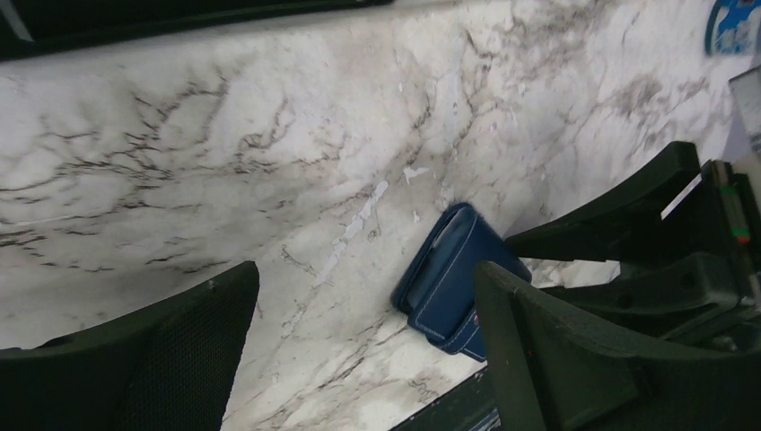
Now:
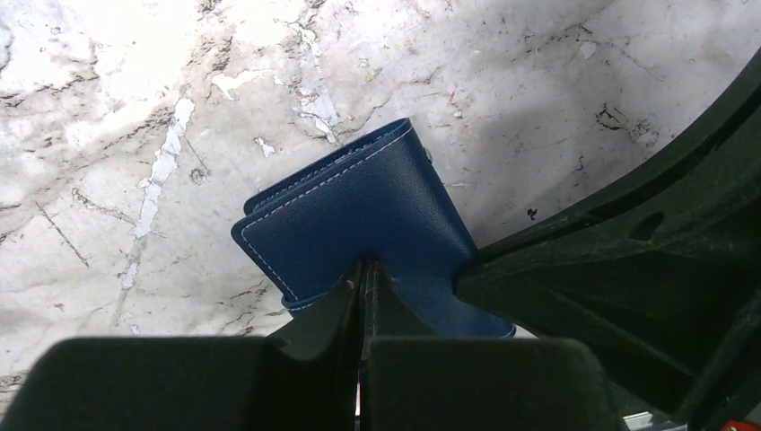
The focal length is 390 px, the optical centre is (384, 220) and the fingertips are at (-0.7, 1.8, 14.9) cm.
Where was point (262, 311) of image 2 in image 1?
[374, 342]
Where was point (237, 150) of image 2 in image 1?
[400, 218]
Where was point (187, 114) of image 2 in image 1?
[382, 191]
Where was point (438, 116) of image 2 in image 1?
[492, 203]
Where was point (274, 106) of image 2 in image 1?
[428, 191]
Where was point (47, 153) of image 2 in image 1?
[274, 214]
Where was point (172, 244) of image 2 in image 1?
[335, 292]
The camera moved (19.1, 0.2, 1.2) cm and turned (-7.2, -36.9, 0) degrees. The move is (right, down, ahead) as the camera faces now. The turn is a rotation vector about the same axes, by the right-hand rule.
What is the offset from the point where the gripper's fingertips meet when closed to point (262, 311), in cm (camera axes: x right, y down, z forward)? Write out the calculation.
Match in image 1: (374, 342)
Lens distortion: small
Corrected for the turn = (374, 342) rotated by (7.2, 36.9, 0) degrees = (657, 309)
Disparity in x = 657 − 262 = 395 px
Pixels from centre = 657 − 384 = 273 px
Depth = (focal length × move right − pixels from centre × move ahead) ÷ disparity = (390 × 19.1 − 273 × 1.2) ÷ 395 = (7449 − 327.6) ÷ 395 = 7121.4 ÷ 395 = 18.0 cm
Right of the camera = (x − centre x) × depth ÷ focal length = (262 − 384) × 18.0 ÷ 390 = -5.6 cm
Down from the camera = (y − centre y) × depth ÷ focal length = (311 − 220) × 18.0 ÷ 390 = 4.2 cm
From the fingertips = (right, down, depth) − fingertips = (-5.6, 4.2, 18.0) − (-0.7, 1.8, 14.9) = (-4.9, 2.4, 3.1) cm
Between the fingers? no
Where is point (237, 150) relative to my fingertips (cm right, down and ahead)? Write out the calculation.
Match in image 1: (400, 218)
Lens distortion: small
Corrected for the turn = (400, 218) rotated by (7.2, 36.9, 0) degrees = (705, 159)
Disparity in x = 705 − 237 = 468 px
Pixels from centre = 705 − 384 = 321 px
Depth = (focal length × move right − pixels from centre × move ahead) ÷ disparity = (390 × 19.1 − 321 × 1.2) ÷ 468 = (7449 − 385.2) ÷ 468 = 7063.8 ÷ 468 = 15.1 cm
Right of the camera = (x − centre x) × depth ÷ focal length = (237 − 384) × 15.1 ÷ 390 = -5.7 cm
Down from the camera = (y − centre y) × depth ÷ focal length = (150 − 220) × 15.1 ÷ 390 = -2.7 cm
From the fingertips = (right, down, depth) − fingertips = (-5.7, -2.7, 15.1) − (-0.7, 1.8, 14.9) = (-5.0, -4.5, 0.2) cm
Between the fingers? no
